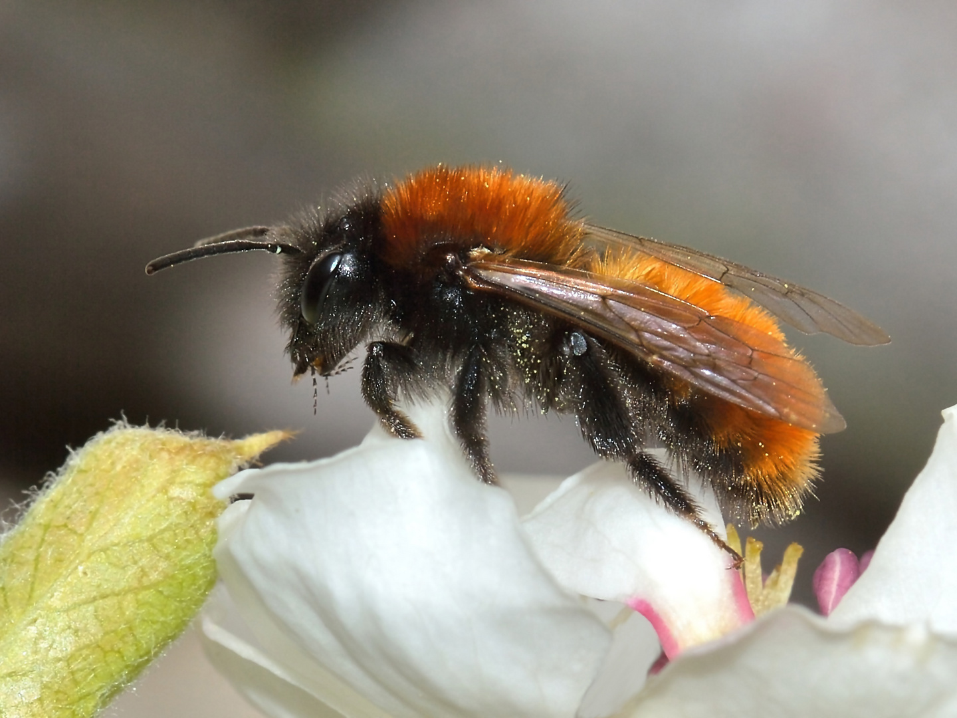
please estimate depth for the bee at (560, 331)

3.4 centimetres

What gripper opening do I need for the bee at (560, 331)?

0.5 centimetres

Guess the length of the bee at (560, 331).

1.4 centimetres

